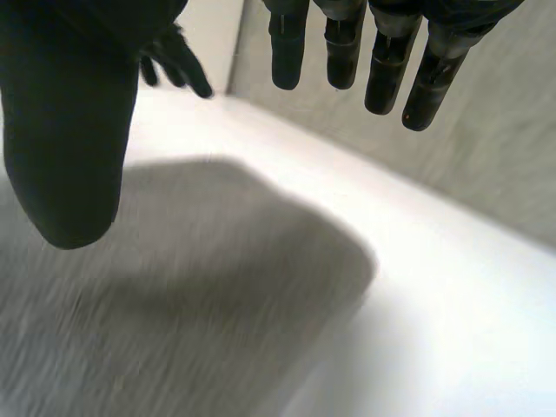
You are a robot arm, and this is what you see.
Depth-wise, which is further back, the spot at (149, 154) or the spot at (193, 46)? Reply in plain English.
The spot at (193, 46), by depth.
Depth-wise, which is further back, the spot at (420, 340) or the spot at (404, 279)? Reply in plain English.
The spot at (404, 279), by depth.
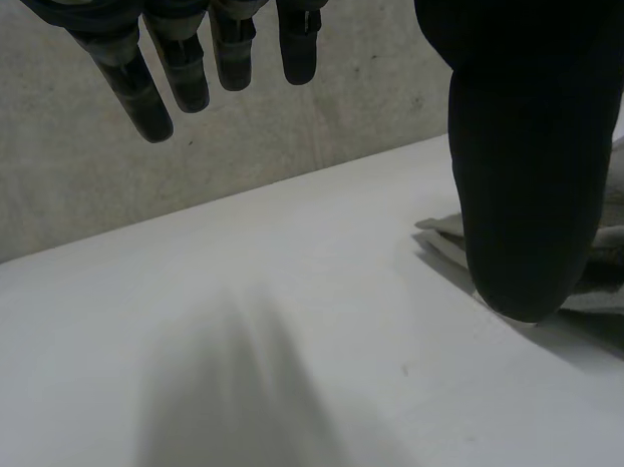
Depth-wise, which is further back, the spot at (18, 116) or the spot at (454, 425)? Reply in plain English.
The spot at (18, 116), by depth.
Depth-wise, which is further back, the spot at (4, 112) or the spot at (159, 445)? Reply in plain English.
The spot at (4, 112), by depth.
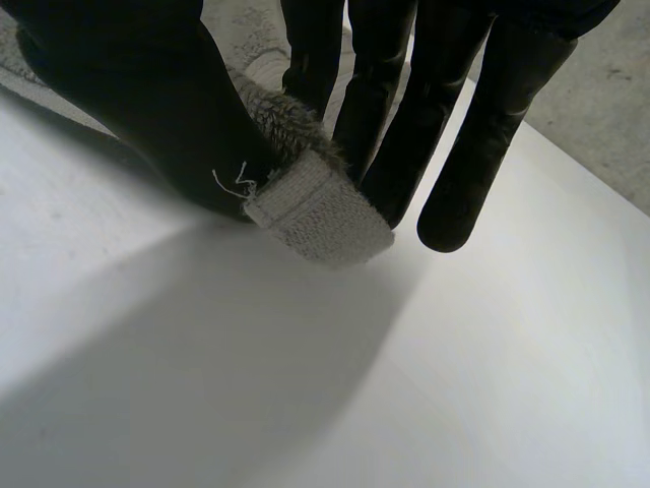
Depth-wise, which is further back, the spot at (104, 401) or the spot at (431, 391)? Reply in plain English.
The spot at (431, 391), by depth.
Depth-wise, which is further back, the spot at (580, 387) or the spot at (298, 427)? Reply in plain English.
The spot at (580, 387), by depth.
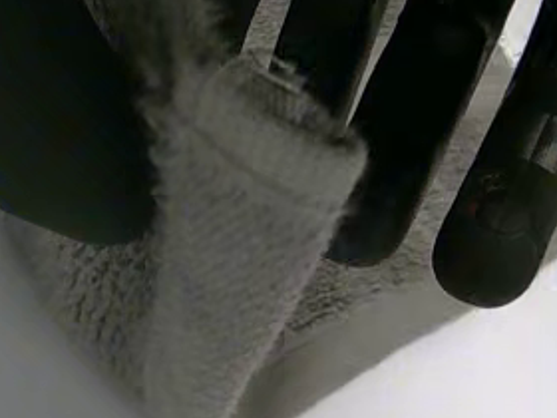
Depth-wise, which is further back, the spot at (492, 289) or the spot at (263, 375)? Reply in plain English.
The spot at (263, 375), by depth.
